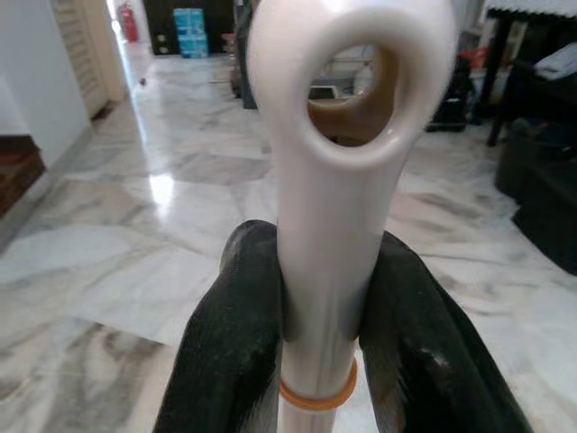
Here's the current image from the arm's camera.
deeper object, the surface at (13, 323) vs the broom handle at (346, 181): The surface at (13, 323)
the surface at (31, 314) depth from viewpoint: 1.028 meters
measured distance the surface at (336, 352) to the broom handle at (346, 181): 0.045 meters
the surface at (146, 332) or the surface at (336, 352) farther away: The surface at (146, 332)
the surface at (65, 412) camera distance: 0.816 meters
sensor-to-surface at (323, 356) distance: 0.086 meters
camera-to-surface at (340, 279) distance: 0.072 meters
